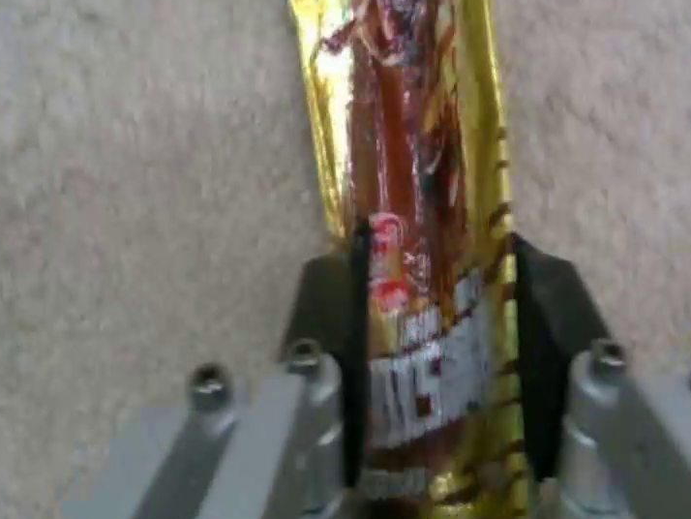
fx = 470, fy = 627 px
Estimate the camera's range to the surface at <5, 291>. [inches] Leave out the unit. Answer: 4.6
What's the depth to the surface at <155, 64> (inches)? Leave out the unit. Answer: 5.2
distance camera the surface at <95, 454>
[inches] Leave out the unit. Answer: 4.4
